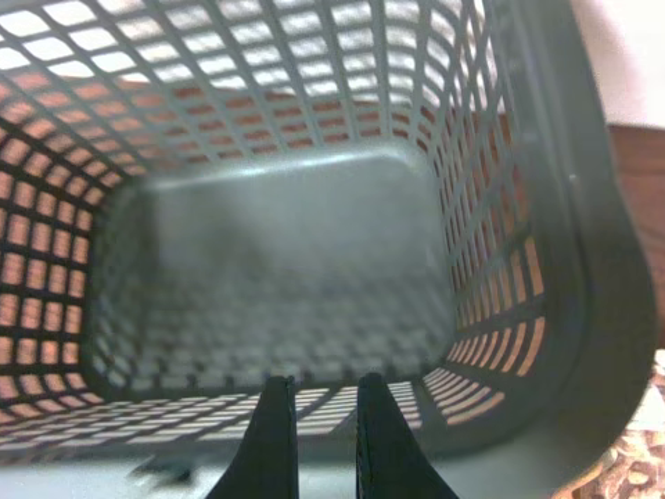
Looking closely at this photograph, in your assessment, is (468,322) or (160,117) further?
(160,117)

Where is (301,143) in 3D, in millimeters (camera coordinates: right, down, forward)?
(-31, -105, 445)

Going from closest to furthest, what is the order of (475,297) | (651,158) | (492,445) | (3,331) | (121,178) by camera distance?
1. (492,445)
2. (475,297)
3. (3,331)
4. (651,158)
5. (121,178)

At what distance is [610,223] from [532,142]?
0.053 meters

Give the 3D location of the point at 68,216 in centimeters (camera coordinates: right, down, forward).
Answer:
(-26.5, -3.3, 44.9)

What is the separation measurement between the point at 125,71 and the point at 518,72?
0.294 m

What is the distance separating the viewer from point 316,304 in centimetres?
42.0

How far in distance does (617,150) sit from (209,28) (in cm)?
38.8

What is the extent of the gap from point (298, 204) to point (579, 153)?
0.308 meters

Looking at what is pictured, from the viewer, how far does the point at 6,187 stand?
1.275ft

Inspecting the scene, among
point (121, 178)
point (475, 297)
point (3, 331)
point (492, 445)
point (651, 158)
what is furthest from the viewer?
point (121, 178)

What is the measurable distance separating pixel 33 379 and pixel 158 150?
0.235m

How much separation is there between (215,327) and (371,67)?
274mm

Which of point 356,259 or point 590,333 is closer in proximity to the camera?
point 590,333

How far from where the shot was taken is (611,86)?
399 millimetres

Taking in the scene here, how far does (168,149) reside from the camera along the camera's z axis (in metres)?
0.446

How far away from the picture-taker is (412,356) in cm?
38.9

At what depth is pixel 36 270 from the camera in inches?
16.01

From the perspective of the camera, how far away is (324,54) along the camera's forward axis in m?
0.347

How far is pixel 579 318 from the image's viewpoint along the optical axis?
159mm

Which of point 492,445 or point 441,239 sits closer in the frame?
point 492,445

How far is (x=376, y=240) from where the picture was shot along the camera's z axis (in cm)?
42.7

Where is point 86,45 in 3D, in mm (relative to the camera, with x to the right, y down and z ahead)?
(-179, -149, 324)
